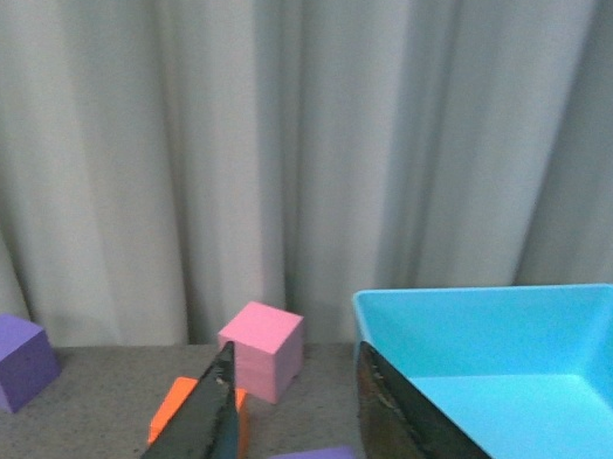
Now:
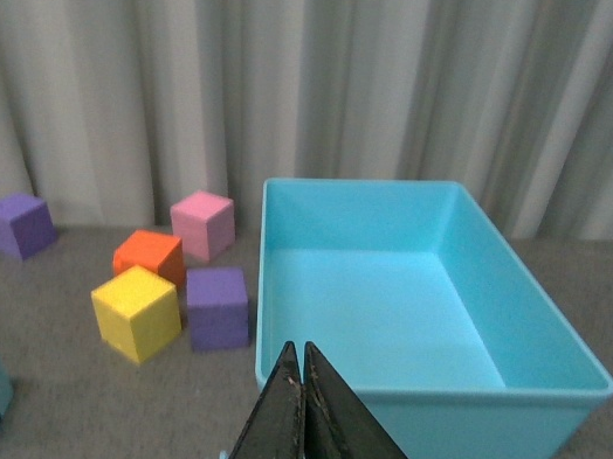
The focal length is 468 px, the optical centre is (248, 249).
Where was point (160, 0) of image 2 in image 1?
[201, 55]
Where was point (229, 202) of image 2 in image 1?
[298, 320]
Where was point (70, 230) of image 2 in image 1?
[76, 356]
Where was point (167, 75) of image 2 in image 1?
[208, 151]
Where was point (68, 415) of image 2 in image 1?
out of view
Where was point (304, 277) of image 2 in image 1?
hidden
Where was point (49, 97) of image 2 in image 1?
[48, 187]
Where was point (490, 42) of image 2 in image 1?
out of view
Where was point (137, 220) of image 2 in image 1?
[166, 337]
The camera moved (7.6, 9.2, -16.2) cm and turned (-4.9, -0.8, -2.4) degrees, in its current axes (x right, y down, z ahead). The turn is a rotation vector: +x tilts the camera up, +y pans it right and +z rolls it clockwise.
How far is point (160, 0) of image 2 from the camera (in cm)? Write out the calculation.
Match in image 1: (201, 55)
Lens distortion: small
With the camera's turn undone = (201, 55) rotated by (4.9, 0.8, 2.4) degrees = (215, 5)
Parallax in x = 215 - 160 = 55 px
Pixels from centre = 215 - 248 = -33 px
Depth = (focal length * move right - pixels from centre * move ahead) / parallax = (468 * 7.6 - (-33) * (-16.2)) / 55 = (3556.8 - 534.6) / 55 = 3022.2 / 55 = 54.9 cm
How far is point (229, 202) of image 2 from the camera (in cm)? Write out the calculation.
Match in image 1: (298, 320)
Lens distortion: small
With the camera's turn undone = (298, 320) rotated by (4.9, 0.8, 2.4) degrees = (302, 282)
Parallax in y = 282 - 202 = 80 px
Pixels from centre = 282 - 249 = 33 px
Depth = (focal length * move down - pixels from centre * move ahead) / parallax = (468 * 9.2 - 33 * (-16.2)) / 80 = (4305.6 - (-534.6)) / 80 = 4840.2 / 80 = 60.5 cm
